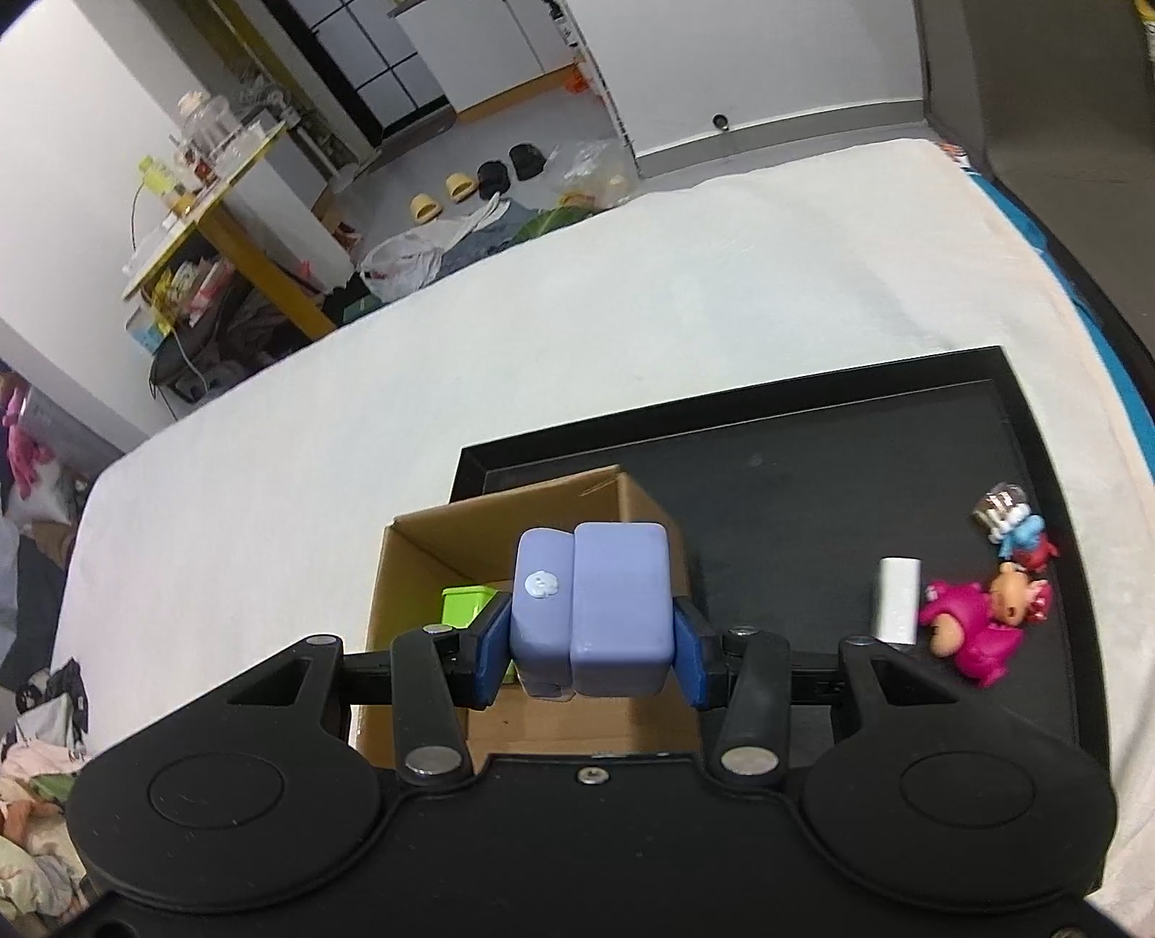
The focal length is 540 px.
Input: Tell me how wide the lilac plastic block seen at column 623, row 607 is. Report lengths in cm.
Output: 2.3 centimetres, roughly.
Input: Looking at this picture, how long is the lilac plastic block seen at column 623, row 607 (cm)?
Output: Somewhere around 4.2 centimetres.
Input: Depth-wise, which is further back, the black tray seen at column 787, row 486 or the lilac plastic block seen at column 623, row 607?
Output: The black tray, I'd say.
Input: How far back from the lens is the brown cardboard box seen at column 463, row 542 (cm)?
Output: It's roughly 29.7 centimetres from the lens.
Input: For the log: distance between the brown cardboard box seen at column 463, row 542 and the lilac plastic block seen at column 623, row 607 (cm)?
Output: Around 19.5 centimetres.
